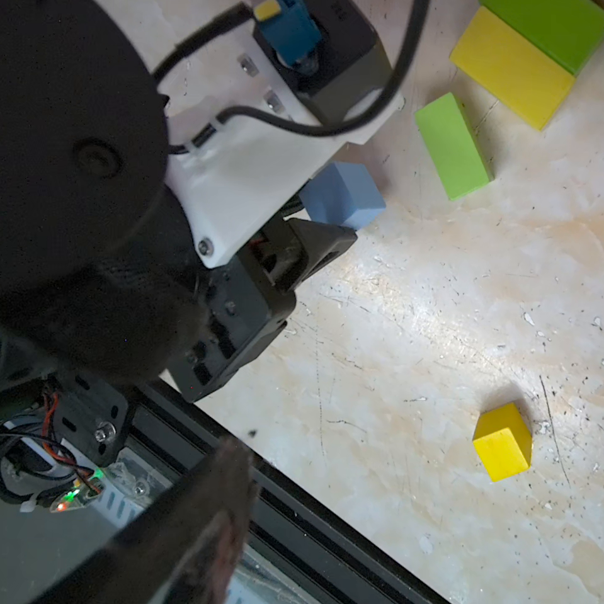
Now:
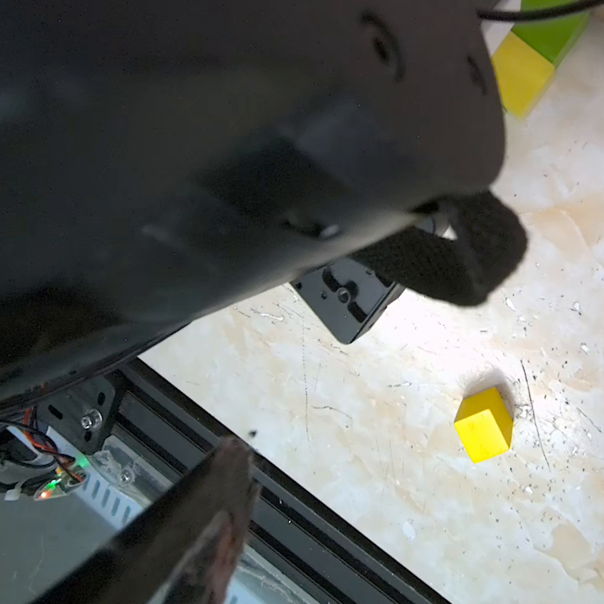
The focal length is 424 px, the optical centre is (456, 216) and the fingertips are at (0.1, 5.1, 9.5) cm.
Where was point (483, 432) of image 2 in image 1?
[503, 449]
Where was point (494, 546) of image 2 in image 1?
[513, 561]
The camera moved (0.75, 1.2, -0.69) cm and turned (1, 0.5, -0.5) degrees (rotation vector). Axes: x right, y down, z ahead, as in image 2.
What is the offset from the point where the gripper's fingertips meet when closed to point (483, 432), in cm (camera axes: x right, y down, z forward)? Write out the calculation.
In image 1: (503, 449)
Lens distortion: small
Corrected for the turn = (503, 449) rotated by (-1, -0.5, 0.5) degrees = (498, 459)
Shift in y = 459 − 432 = 27 px
Pixels from centre = 459 − 216 = 243 px
Depth = (focal length × move down − pixels from centre × move ahead) / shift = (424 × 1.2 − 243 × (-0.69)) / 27 = (508.8 − (-167.67)) / 27 = 676.47 / 27 = 25.1 cm
Right of the camera ≈ 1.7 cm
Down from the camera ≈ 11.9 cm
Offset = (right, down, depth) − fingertips = (1.7, 11.9, 25.1) − (0.1, 5.1, 9.5) = (1.6, 6.8, 15.6) cm
Between the fingers? no
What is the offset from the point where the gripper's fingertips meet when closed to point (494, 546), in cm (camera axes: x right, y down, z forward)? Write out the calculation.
In image 1: (513, 561)
Lens distortion: small
Corrected for the turn = (513, 561) rotated by (-1, -0.5, 0.5) degrees = (507, 574)
Shift in y = 574 − 546 = 28 px
Pixels from centre = 574 − 216 = 358 px
Depth = (focal length × move down − pixels from centre × move ahead) / shift = (424 × 1.2 − 358 × (-0.69)) / 28 = (508.8 − (-247.02)) / 28 = 755.82 / 28 = 27.0 cm
Right of the camera ≈ 2.5 cm
Down from the camera ≈ 19.6 cm
Offset = (right, down, depth) − fingertips = (2.5, 19.6, 27.0) − (0.1, 5.1, 9.5) = (2.4, 14.5, 17.5) cm
Between the fingers? no
